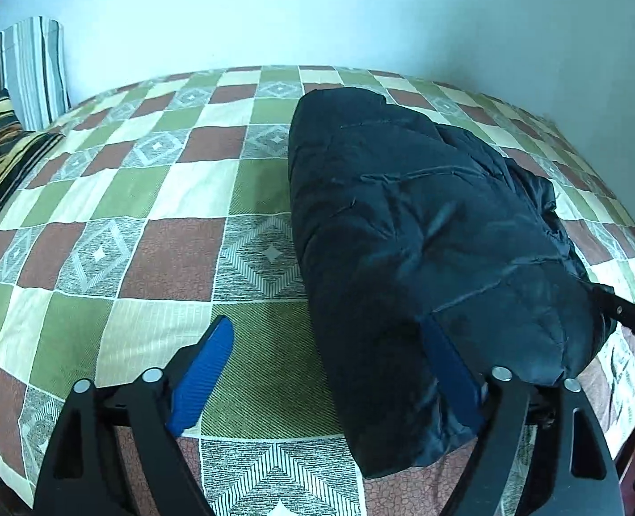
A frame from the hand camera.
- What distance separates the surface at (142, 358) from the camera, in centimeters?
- around 17 centimeters
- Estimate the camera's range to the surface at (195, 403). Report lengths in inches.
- around 3 inches
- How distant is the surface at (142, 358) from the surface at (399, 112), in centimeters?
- around 32 centimeters
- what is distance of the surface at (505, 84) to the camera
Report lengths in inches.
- around 27 inches
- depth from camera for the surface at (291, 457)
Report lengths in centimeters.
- around 14 centimeters
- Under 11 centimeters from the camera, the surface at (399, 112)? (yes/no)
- no
